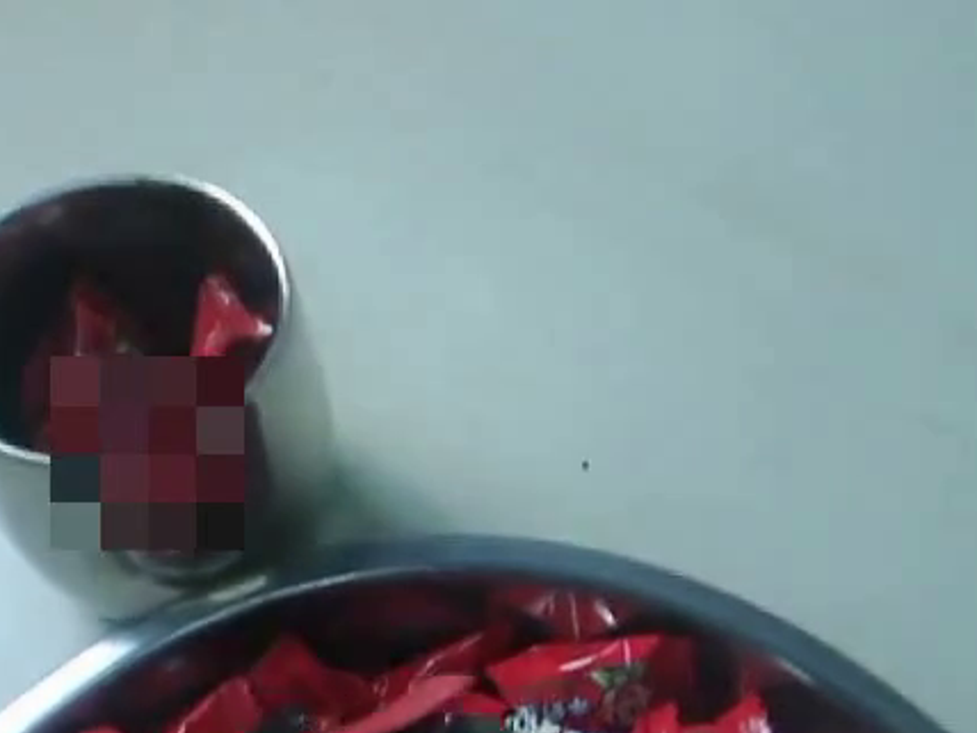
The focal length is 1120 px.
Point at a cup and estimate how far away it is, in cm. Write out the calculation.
Position in the image: (144, 238)
Endpoints: (61, 189), (202, 588)
Size in pixels = √((202 − 61)² + (588 − 189)²) = 423 px
True size ≈ 8.3 cm
Distance = focal length × true size / size in pixels = 1120 × 8.3 / 423 = 22.0 cm
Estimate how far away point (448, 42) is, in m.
0.352
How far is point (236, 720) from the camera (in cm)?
21.0
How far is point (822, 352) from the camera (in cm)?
28.7
